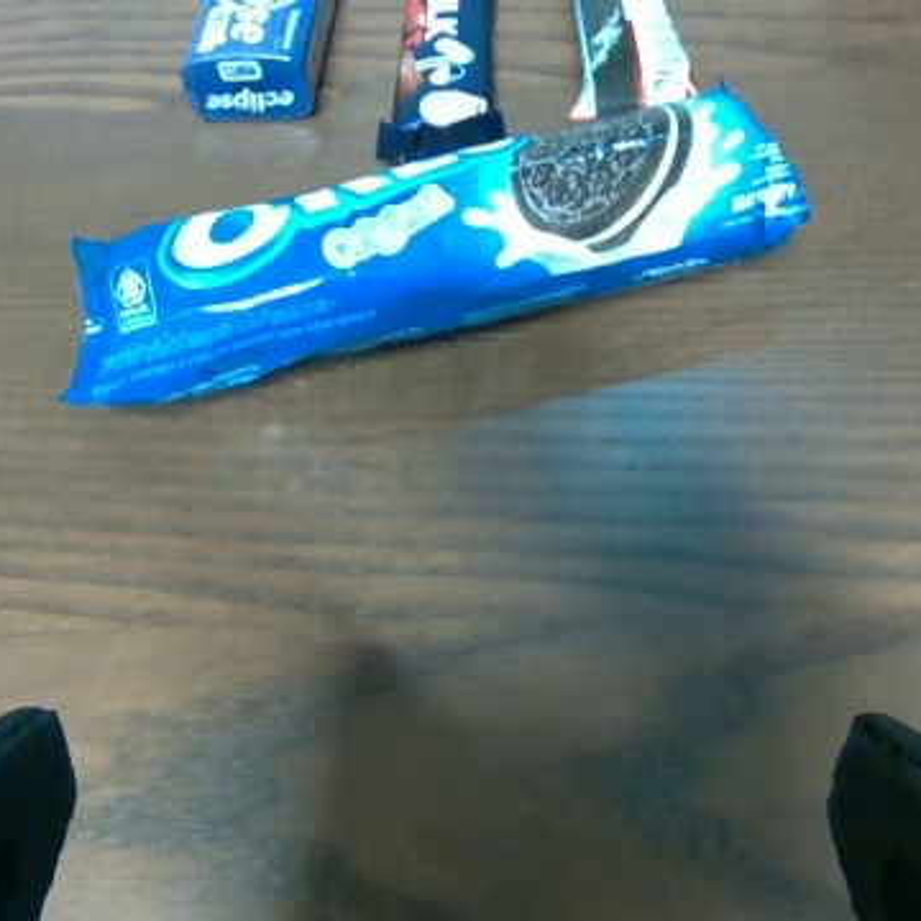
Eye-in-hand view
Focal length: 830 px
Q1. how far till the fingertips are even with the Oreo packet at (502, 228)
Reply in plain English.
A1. Close to 0.126 metres.

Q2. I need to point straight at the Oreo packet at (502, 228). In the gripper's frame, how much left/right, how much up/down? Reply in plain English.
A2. It's 0.014 metres to the right and 0.036 metres up.

